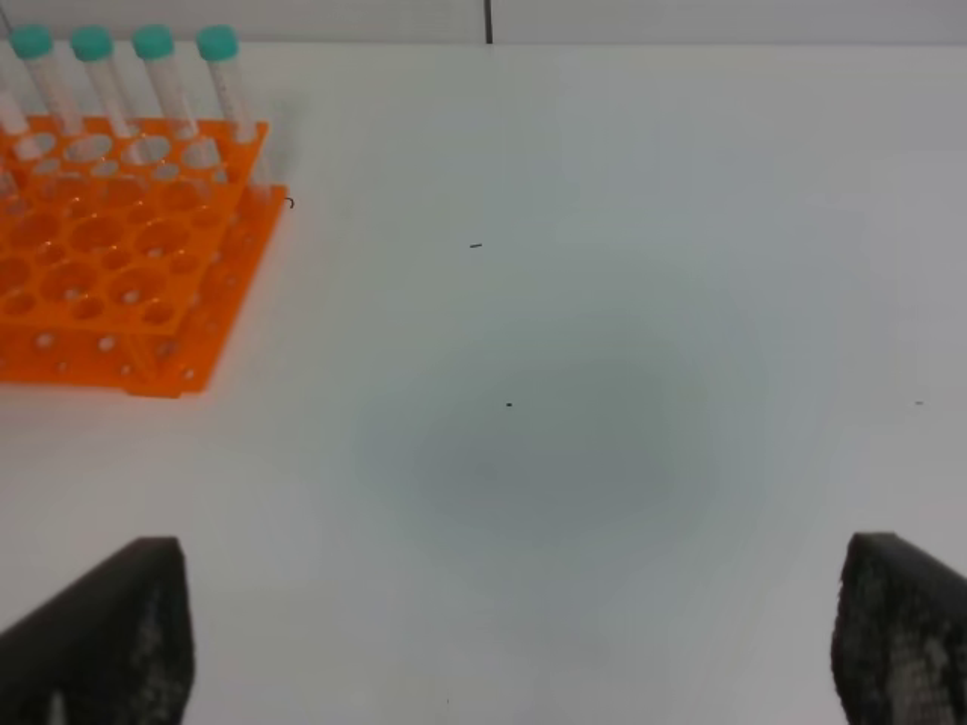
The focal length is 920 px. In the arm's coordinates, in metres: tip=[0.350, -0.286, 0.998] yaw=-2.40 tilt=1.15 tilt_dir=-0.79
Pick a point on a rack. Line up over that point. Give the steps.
Rack: pixel (105, 289)
Where the gripper would land: below the picture
Error right in the picture ≈ -0.196 m
Error up in the picture ≈ 0.279 m
Picture right, in the arm's axes = (cos(yaw), sin(yaw)) = (cos(-2.40), sin(-2.40)) = (-0.737, -0.675)
Picture up, in the arm's axes = (-sin(yaw), cos(yaw)) = (0.675, -0.737)
Move = error right × picture right + error up × picture up = -0.196 × (-0.737, -0.675) + 0.279 × (0.675, -0.737) = (0.333, -0.073) m
New position = tip + move = (0.350, -0.286) + (0.333, -0.073) = (0.683, -0.359) m
Distance to move = √(0.333² + (-0.073)²) = 0.341 m
Lined up already (within 0.02 m)? 0.341 ≥ 0.02, so no
